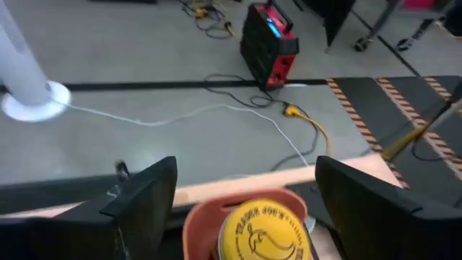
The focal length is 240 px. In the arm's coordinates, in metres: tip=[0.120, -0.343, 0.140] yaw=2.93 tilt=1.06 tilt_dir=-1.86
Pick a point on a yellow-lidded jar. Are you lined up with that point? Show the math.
Yellow-lidded jar: pixel (263, 227)
Spot straight below the gripper: (238, 200)
Gap right in the picture ≈ 0.013 m
Gap up in the picture ≈ -0.015 m
Picture right, in the arm's axes = (cos(yaw), sin(yaw)) = (cos(2.93), sin(2.93)) = (-0.978, 0.210)
Picture up, in the arm's axes = (-sin(yaw), cos(yaw)) = (-0.210, -0.978)
Move = gap right * picture right + gap up * picture up = 0.013 * (-0.978, 0.210) + (-0.015) * (-0.210, -0.978) = (-0.010, 0.017) m
Goal = tip + move = (0.120, -0.343) + (-0.010, 0.017) = (0.110, -0.326) m
Length of the move = sqrt((-0.010)^2 + 0.017^2) = 0.01972 m
Lined up (within 0.02 m)? 0.01972 < 0.02, so yes
